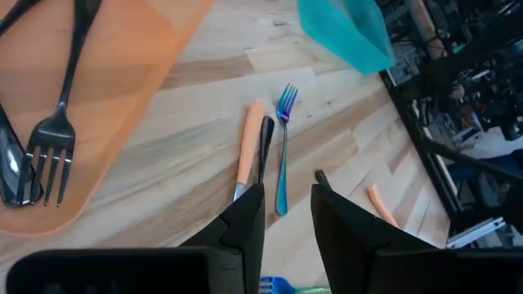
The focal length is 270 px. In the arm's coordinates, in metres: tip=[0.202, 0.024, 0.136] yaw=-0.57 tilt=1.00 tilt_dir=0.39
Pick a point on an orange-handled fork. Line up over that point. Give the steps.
Orange-handled fork: pixel (247, 149)
Where the gripper would land: (155, 229)
Offset right in the image: about 0.085 m
Offset up in the image: about 0.094 m
Image right, in the arm's axes = (cos(yaw), sin(yaw)) = (cos(-0.57), sin(-0.57)) = (0.842, -0.540)
Image up, in the arm's axes = (-sin(yaw), cos(yaw)) = (0.540, 0.842)
Move = offset right * image right + offset up * image up = 0.085 * (0.842, -0.540) + 0.094 * (0.540, 0.842) = (0.122, 0.033) m
Target = tip + move = (0.202, 0.024) + (0.122, 0.033) = (0.324, 0.057) m
Distance to move = sqrt(0.122^2 + 0.033^2) = 0.126 m
Lined up before moving (within 0.02 m)? 0.126 >= 0.02, so no
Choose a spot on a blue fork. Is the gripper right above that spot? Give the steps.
Blue fork: pixel (283, 142)
Where the gripper would land: (155, 229)
Offset right in the image: about 0.150 m
Offset up in the image: about 0.124 m
Image right, in the arm's axes = (cos(yaw), sin(yaw)) = (cos(-0.57), sin(-0.57)) = (0.842, -0.540)
Image up, in the arm's axes = (-sin(yaw), cos(yaw)) = (0.540, 0.842)
Move = offset right * image right + offset up * image up = 0.150 * (0.842, -0.540) + 0.124 * (0.540, 0.842) = (0.193, 0.023) m
Target = tip + move = (0.202, 0.024) + (0.193, 0.023) = (0.395, 0.047) m
Distance to move = sqrt(0.193^2 + 0.023^2) = 0.194 m
Lined up (within 0.02 m)? 0.194 >= 0.02, so no
